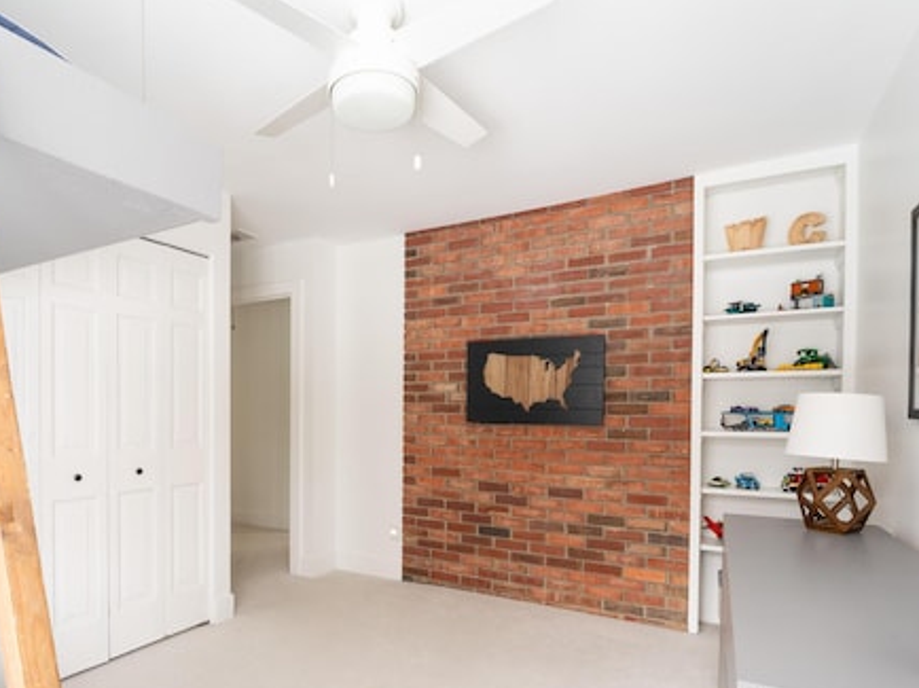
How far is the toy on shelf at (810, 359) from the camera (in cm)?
287.5
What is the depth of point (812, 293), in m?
2.888
